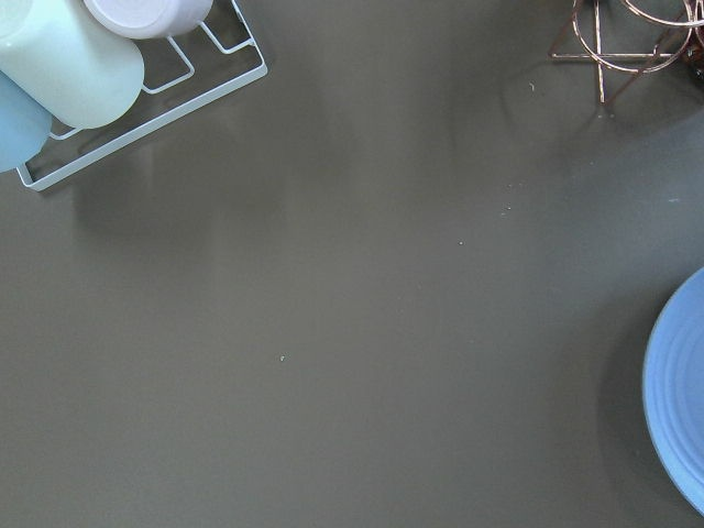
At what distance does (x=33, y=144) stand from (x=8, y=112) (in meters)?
0.03

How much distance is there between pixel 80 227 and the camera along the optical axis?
434mm

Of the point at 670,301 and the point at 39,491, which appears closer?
the point at 670,301

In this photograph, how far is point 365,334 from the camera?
411mm

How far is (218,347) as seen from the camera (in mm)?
416

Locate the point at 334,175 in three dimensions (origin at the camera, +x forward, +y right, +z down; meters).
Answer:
(0.428, -0.015, -0.077)

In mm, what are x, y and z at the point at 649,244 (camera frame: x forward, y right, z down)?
(409, 238, -18)

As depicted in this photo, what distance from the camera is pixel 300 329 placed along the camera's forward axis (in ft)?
1.36

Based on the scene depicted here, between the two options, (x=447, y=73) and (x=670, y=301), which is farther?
(x=447, y=73)

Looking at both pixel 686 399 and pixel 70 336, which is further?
pixel 70 336

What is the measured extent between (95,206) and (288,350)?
0.21 metres

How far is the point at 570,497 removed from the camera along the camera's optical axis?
0.39m

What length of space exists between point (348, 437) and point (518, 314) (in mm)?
166

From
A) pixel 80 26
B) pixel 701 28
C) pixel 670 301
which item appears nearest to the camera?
pixel 80 26

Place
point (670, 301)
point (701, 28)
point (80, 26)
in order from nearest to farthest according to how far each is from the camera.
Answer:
point (80, 26) → point (670, 301) → point (701, 28)

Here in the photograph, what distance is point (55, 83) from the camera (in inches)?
12.18

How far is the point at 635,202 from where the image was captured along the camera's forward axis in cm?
41.4

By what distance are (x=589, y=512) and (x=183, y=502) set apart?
31.3cm

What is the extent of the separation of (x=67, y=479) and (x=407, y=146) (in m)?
0.39

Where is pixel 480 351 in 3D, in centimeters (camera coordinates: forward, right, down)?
(40.5, 10.1, 6.7)

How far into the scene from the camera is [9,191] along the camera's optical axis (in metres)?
0.44

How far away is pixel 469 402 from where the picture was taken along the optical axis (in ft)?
1.31

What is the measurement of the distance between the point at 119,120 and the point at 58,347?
198 mm
